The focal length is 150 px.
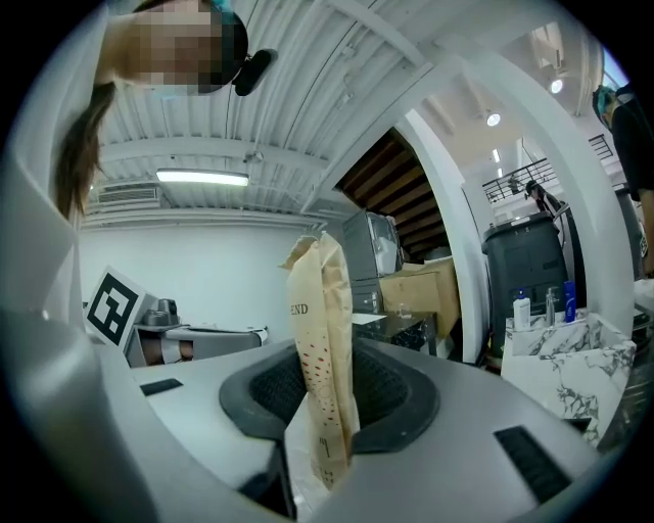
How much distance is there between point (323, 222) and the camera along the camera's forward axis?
3297 millimetres

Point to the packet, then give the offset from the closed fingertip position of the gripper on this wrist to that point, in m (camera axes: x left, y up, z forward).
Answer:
(320,306), offset (-0.002, 0.030, -0.028)

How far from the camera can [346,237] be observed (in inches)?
82.67

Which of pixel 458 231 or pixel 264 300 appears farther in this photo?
pixel 264 300

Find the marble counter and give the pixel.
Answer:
[567,357]

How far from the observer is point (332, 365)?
80mm

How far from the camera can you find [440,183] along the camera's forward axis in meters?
0.967

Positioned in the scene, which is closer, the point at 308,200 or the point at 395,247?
the point at 395,247

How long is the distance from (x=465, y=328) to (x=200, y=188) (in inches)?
146.99

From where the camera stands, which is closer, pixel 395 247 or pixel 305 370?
pixel 305 370

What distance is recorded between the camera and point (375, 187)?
2235mm

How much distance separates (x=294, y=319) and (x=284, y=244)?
10.853ft

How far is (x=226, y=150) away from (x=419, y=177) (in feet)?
8.138

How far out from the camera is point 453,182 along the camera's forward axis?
4.267 ft

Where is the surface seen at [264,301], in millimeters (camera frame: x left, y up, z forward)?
(1241, -751, 2766)

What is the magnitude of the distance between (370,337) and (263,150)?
2.222 m

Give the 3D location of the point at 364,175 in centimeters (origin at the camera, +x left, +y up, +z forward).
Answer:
(-53.0, 132.7, 213.2)

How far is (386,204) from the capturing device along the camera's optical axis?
2.509m

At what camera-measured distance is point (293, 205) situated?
10.292ft
